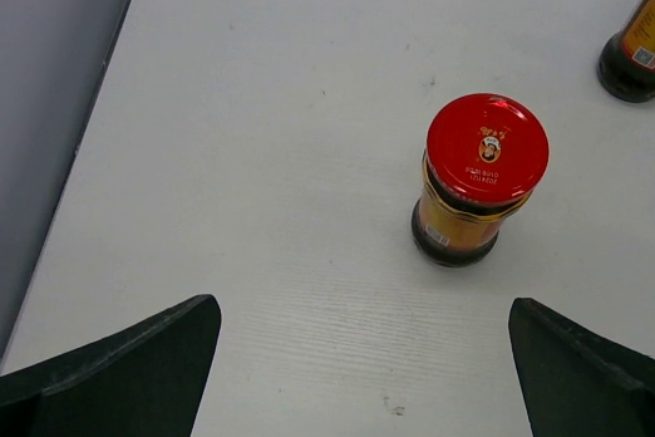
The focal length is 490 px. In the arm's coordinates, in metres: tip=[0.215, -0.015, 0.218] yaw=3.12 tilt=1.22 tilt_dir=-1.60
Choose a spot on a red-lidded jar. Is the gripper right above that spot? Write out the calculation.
Red-lidded jar: at (486, 155)
Spot straight below the gripper: (369, 371)
Gap right in the picture ≈ 0.059 m
Gap up in the picture ≈ 0.096 m
Picture right, in the arm's axes = (cos(yaw), sin(yaw)) = (cos(3.12), sin(3.12)) = (-1.000, 0.022)
Picture up, in the arm's axes = (-sin(yaw), cos(yaw)) = (-0.022, -1.000)
Move = gap right × picture right + gap up × picture up = 0.059 × (-1.000, 0.022) + 0.096 × (-0.022, -1.000) = (-0.061, -0.095) m
Target = tip + move = (0.215, -0.015) + (-0.061, -0.095) = (0.154, -0.110) m
Distance to move = √((-0.061)² + (-0.095)²) = 0.113 m
Lined up (within 0.02 m)? 0.113 ≥ 0.02, so no
